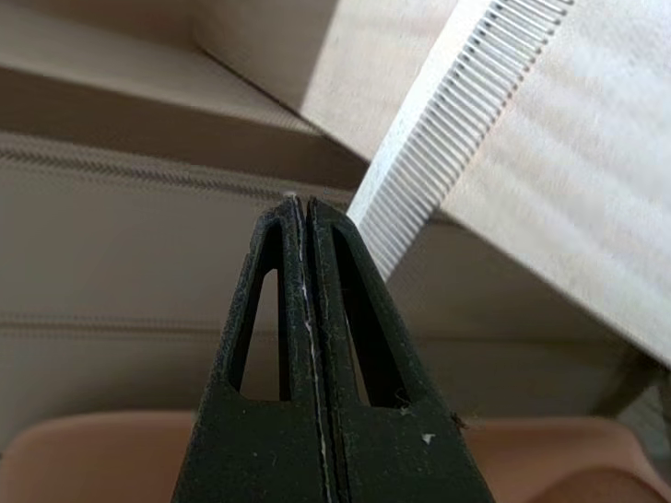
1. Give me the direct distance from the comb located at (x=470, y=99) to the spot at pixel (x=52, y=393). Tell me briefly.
roughly 402 mm
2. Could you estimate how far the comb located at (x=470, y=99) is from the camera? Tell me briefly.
I'd estimate 138 mm.
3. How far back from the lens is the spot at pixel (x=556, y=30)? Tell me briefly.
122 mm, roughly.
